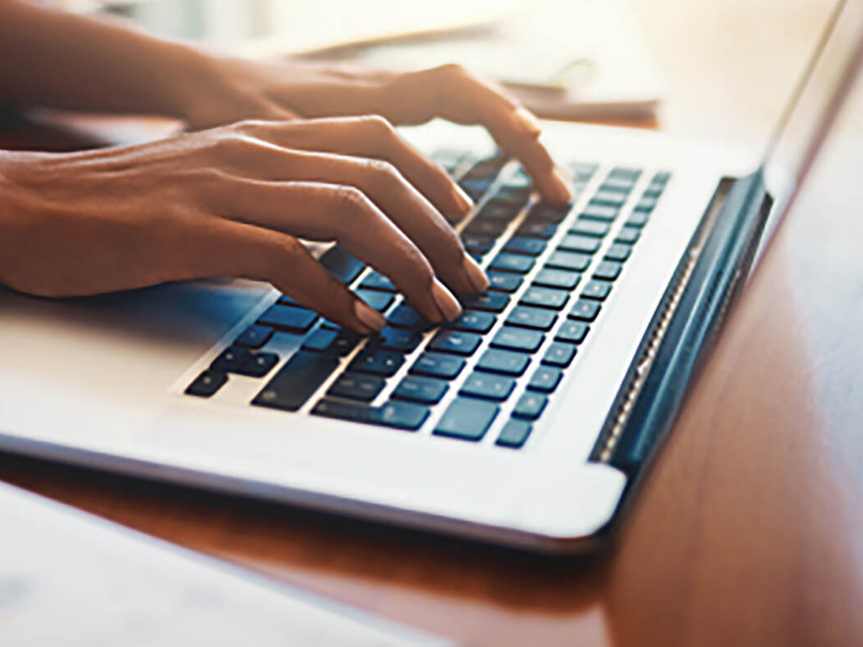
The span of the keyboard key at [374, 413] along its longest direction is 0.039m.
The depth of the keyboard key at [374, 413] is 0.511m.
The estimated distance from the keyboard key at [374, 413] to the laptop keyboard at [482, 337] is 0.069m.
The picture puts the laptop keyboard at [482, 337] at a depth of 0.562m.
